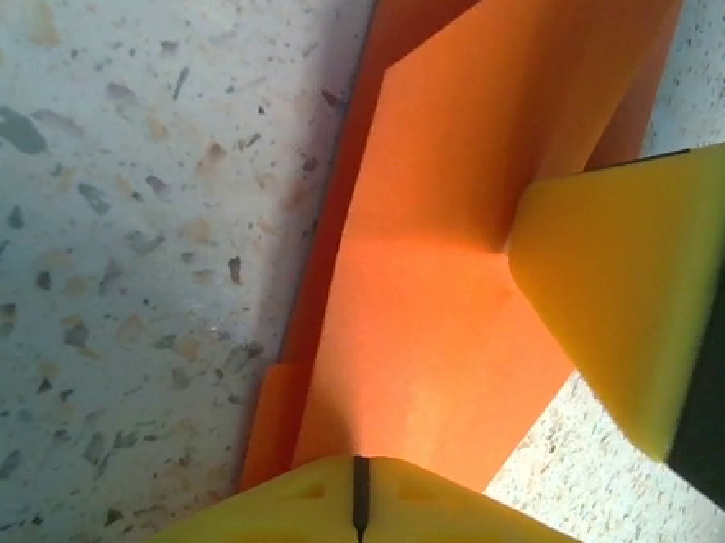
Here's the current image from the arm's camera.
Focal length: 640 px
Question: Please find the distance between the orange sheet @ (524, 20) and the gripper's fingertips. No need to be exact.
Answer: 7 cm.

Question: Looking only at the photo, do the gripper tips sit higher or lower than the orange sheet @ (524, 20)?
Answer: Lower.

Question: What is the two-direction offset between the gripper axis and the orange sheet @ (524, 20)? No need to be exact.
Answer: Right: 2 cm; up: 6 cm.

